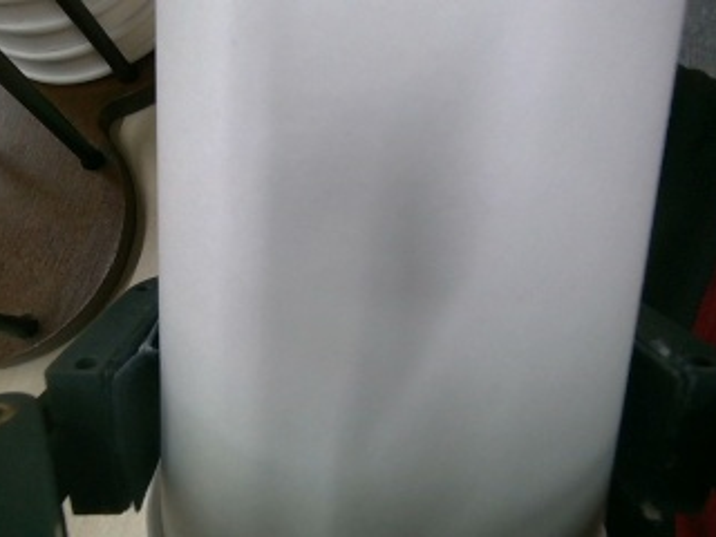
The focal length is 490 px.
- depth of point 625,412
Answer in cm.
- 7.4 centimetres
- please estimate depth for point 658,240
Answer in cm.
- 22.5 centimetres
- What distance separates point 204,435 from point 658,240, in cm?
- 22.7 centimetres
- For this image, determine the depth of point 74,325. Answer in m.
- 0.165 metres
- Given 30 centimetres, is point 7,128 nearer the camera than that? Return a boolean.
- true
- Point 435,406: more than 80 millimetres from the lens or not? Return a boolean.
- false
